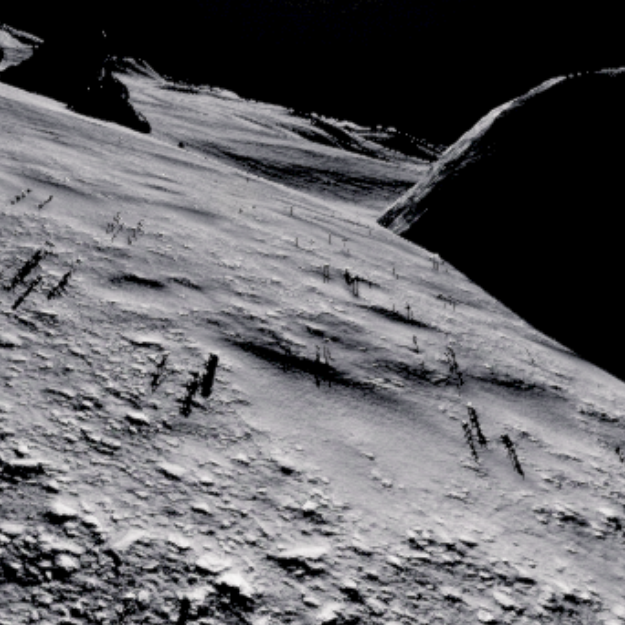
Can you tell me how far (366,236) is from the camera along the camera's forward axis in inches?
382

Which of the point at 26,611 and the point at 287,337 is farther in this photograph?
the point at 287,337

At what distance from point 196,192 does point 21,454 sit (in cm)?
696

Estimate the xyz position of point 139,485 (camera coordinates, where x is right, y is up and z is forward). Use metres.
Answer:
(-0.59, -0.59, 1.90)

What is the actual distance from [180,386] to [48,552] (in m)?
1.27

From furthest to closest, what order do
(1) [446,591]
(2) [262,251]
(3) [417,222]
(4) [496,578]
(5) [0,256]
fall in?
(3) [417,222] > (2) [262,251] > (5) [0,256] > (4) [496,578] > (1) [446,591]

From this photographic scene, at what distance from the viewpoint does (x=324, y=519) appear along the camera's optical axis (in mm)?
2104

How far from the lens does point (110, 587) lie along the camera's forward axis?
145cm

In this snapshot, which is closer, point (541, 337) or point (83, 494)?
point (83, 494)

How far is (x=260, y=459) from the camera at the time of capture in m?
2.34

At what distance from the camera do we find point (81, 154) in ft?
28.7

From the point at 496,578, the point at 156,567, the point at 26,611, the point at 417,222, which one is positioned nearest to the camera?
the point at 26,611

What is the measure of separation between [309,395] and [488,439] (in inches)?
40.5

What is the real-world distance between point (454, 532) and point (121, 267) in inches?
115

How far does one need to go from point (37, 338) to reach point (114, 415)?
2.39 ft

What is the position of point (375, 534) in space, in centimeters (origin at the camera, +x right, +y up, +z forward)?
(21, -79, 214)

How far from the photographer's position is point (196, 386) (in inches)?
109

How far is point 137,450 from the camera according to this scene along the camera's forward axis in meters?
2.09

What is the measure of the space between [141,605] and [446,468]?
1.76 metres

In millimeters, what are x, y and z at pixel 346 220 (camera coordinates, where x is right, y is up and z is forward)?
(543, 1676, 10967)

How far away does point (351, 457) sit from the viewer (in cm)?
263

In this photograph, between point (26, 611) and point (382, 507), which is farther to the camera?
point (382, 507)

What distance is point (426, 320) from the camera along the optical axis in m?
5.48
